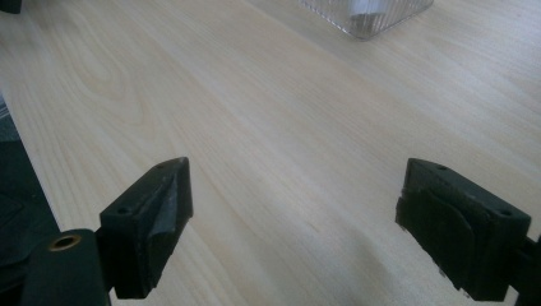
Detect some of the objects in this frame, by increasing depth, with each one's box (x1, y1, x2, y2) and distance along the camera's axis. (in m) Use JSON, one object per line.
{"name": "black object", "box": [0, 158, 193, 306], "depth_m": 0.079}
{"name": "black object", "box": [396, 159, 541, 306], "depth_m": 0.081}

